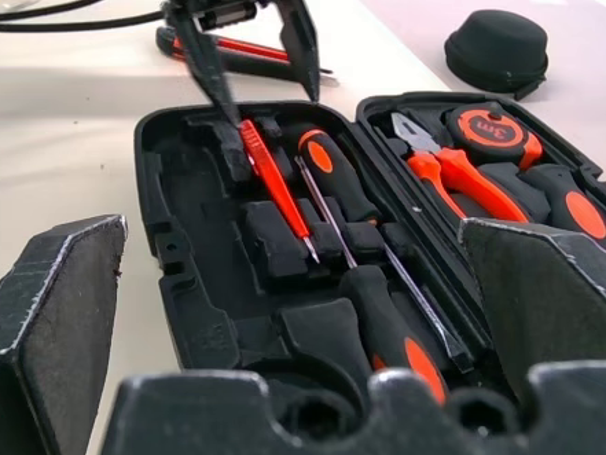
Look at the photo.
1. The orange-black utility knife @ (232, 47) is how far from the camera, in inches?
Somewhere near 17.4 in.
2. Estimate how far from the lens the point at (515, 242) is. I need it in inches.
Roughly 3.4 in from the viewpoint.
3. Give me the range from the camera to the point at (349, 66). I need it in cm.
Roughly 49.0 cm.
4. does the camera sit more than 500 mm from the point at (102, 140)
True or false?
false
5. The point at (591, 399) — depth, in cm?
I'd say 5.2 cm.
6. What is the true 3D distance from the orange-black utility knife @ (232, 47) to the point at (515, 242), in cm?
My estimate is 39.8 cm.
